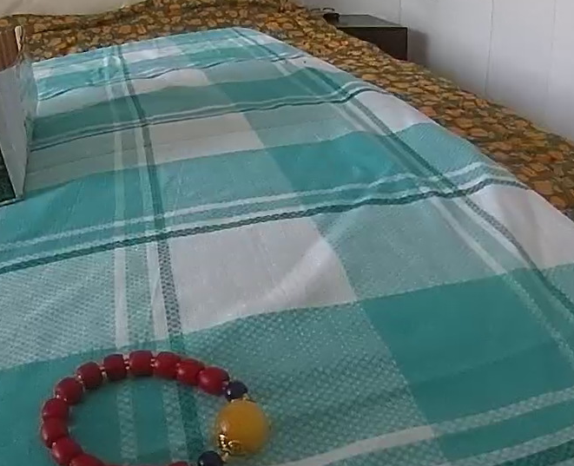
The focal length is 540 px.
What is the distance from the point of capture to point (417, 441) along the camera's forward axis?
0.163 meters

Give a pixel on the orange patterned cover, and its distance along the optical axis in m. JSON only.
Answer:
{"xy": [527, 138], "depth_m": 1.183}

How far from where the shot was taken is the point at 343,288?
0.232 m

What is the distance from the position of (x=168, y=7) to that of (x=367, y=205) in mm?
2122

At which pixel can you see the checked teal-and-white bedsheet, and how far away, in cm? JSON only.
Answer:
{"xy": [370, 277], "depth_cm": 23.9}

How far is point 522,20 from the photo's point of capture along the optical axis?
6.405ft

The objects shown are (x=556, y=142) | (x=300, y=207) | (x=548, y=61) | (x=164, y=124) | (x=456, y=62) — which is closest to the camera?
(x=300, y=207)

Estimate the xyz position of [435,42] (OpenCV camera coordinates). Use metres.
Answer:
(0.787, -1.000, 2.573)

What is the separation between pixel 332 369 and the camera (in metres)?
0.190

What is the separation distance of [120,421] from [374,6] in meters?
2.953

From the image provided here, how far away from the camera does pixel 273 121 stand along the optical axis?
1.348 feet

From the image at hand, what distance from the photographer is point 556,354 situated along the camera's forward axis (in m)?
0.196

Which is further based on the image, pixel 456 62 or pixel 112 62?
pixel 456 62

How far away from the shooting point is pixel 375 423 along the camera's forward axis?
169mm

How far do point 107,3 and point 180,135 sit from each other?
206.6cm

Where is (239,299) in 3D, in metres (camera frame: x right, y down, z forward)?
(-0.020, 0.028, 0.225)

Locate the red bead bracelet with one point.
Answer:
(148,423)

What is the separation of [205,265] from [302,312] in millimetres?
56

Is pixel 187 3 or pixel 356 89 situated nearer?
pixel 356 89

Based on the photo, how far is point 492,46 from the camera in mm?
2176
